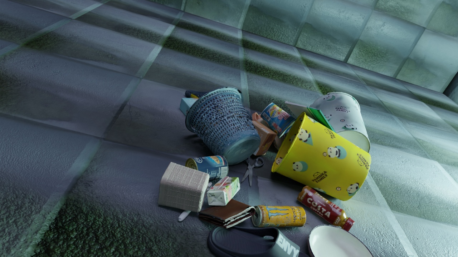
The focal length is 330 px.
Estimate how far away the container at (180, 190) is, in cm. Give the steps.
Edge pixels: (160, 182), (205, 193)
Actual span ≈ 12.1 cm
Span in pixels = √((205 - 160)² + (193 - 182)²) = 46 px
Distance = focal length · actual span / span in pixels = 330 · 12.1 / 46 = 86.8 cm
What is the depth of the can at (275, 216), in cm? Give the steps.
Edge pixels: (251, 216), (306, 216)
Actual span ≈ 15.2 cm
Span in pixels = 306 - 251 = 55 px
Distance = focal length · actual span / span in pixels = 330 · 15.2 / 55 = 91.2 cm
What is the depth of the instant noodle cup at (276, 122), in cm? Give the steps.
Edge pixels: (263, 110), (289, 129)
Actual span ≈ 12.1 cm
Span in pixels = √((289 - 263)² + (129 - 110)²) = 32 px
Distance = focal length · actual span / span in pixels = 330 · 12.1 / 32 = 124.8 cm
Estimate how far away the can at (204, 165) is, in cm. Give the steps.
Edge pixels: (185, 166), (227, 162)
Actual span ≈ 12.6 cm
Span in pixels = √((227 - 185)² + (166 - 162)²) = 42 px
Distance = focal length · actual span / span in pixels = 330 · 12.6 / 42 = 99.0 cm
